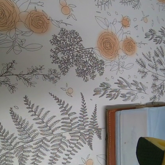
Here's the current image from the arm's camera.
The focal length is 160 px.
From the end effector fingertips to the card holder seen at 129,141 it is 16 cm.
